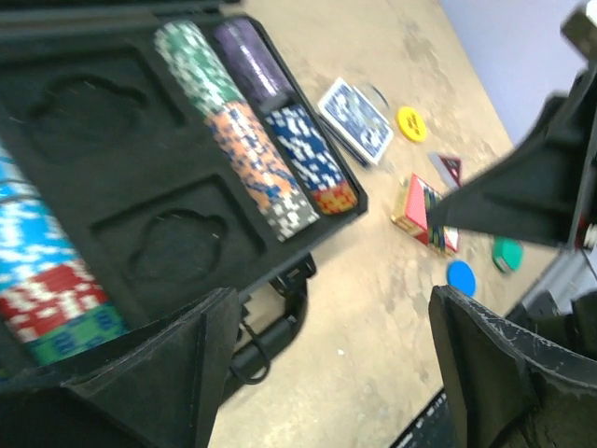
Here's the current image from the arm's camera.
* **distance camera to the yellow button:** 540 millimeters
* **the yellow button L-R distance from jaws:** right: 80 millimeters
